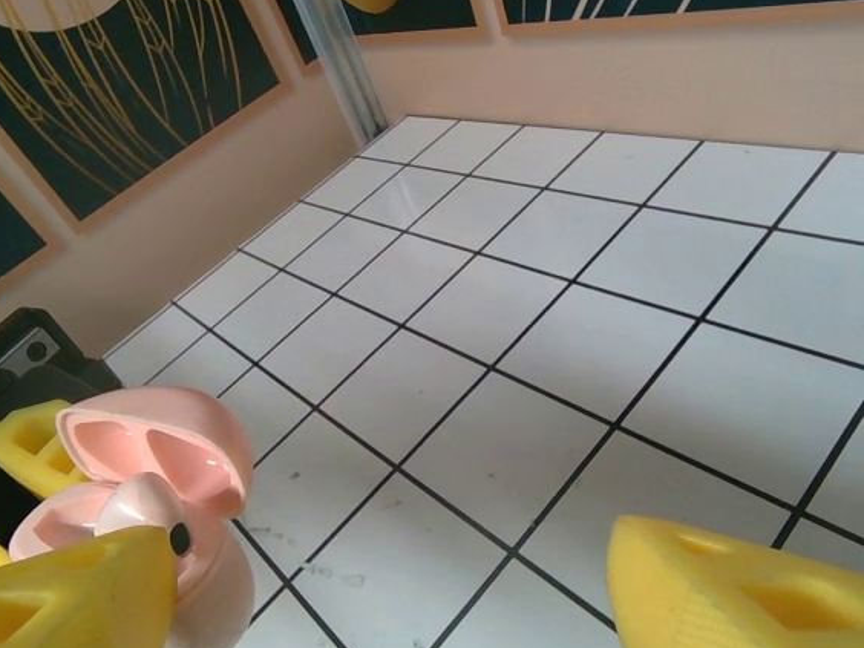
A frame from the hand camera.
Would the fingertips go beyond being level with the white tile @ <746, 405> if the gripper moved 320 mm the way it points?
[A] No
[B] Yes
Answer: B
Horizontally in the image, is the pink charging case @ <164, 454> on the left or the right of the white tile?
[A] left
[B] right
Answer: A
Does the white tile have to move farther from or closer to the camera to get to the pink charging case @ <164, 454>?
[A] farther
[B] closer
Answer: B
